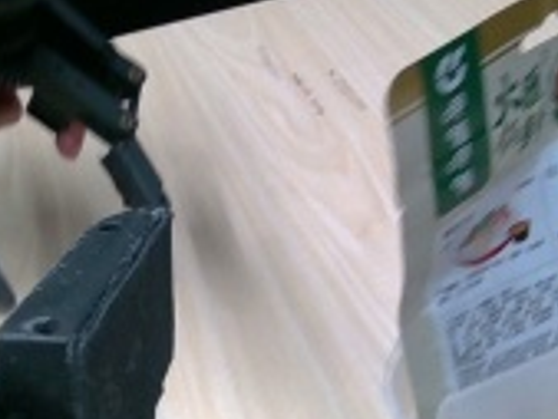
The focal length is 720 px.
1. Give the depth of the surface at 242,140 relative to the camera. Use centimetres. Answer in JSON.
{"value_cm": 44}
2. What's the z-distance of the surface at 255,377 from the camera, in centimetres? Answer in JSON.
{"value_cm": 31}
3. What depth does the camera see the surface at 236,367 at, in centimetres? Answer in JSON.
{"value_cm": 32}
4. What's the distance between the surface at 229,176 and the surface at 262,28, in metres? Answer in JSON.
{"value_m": 0.17}
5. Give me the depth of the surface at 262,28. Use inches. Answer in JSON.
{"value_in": 21}
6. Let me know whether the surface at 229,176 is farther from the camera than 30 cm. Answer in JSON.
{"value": true}
